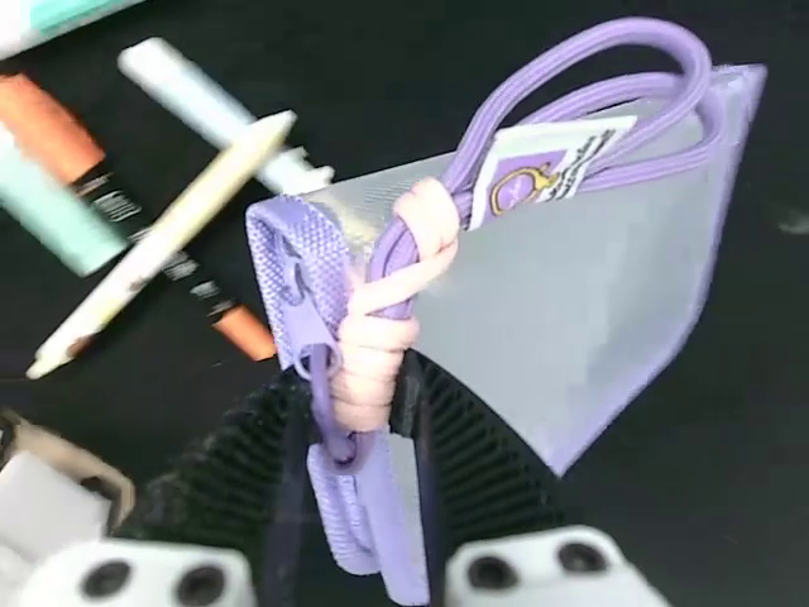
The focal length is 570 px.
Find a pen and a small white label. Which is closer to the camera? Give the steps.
Pen: pixel (204, 199), depth ≈ 21.6 cm
Small white label: pixel (535, 163), depth ≈ 12.2 cm
Compare the depths: 12.2 < 21.6
Closer to the camera: small white label
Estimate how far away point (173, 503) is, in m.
0.082
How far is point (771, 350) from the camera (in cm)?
30.3
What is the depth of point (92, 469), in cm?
25.9
